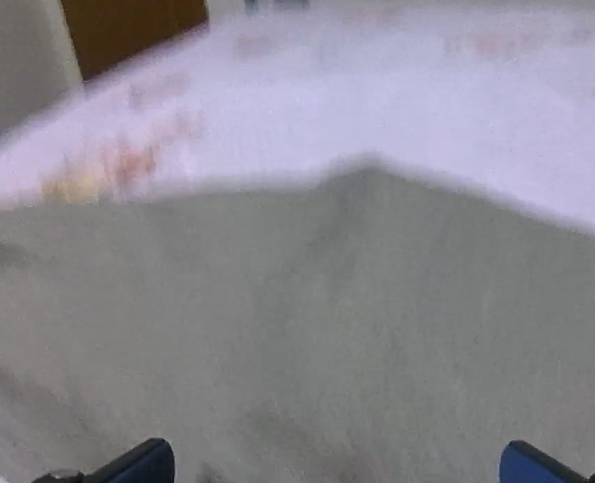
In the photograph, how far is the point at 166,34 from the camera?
202.4 cm

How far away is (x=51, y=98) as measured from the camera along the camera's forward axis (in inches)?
90.13

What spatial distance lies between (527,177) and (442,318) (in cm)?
16.1

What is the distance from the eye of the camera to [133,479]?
0.099m

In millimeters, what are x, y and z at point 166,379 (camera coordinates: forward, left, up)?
(213, 58, -58)

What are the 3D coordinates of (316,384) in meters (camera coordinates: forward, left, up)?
(0.195, -0.007, -0.056)

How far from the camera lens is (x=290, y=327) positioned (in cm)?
22.3

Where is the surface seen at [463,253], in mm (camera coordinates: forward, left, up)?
(242, -81, -4)

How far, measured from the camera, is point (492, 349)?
19.3 centimetres

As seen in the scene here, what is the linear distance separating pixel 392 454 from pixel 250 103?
0.480 metres

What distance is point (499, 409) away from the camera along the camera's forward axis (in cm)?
16.9

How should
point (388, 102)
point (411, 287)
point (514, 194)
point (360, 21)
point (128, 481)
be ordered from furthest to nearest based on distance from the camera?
point (360, 21), point (388, 102), point (514, 194), point (411, 287), point (128, 481)

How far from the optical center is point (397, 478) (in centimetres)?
15.6

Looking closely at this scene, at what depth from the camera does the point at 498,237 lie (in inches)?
9.72

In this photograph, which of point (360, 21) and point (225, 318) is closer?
point (225, 318)

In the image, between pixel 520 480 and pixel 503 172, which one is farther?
pixel 503 172

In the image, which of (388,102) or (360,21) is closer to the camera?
(388,102)

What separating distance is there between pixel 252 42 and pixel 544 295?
863 millimetres

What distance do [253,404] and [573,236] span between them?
179 mm

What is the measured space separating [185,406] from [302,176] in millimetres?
221

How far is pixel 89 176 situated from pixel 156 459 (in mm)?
454

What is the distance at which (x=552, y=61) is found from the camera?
0.544 metres

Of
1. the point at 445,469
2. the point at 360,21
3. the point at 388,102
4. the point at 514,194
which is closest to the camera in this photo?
the point at 445,469
